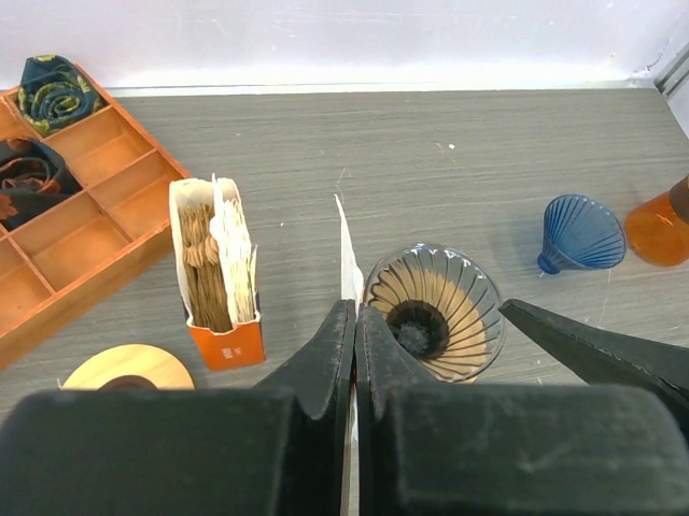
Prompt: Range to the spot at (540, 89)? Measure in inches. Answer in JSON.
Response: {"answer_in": 28.0}

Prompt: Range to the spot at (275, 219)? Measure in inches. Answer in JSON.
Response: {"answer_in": 21.6}

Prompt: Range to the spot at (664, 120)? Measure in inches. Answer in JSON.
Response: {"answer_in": 28.1}

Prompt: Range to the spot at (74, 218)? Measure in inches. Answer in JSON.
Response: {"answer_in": 19.6}

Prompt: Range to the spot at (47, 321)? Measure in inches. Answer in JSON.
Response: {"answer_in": 17.3}

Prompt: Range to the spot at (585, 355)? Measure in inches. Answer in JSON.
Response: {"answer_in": 7.1}

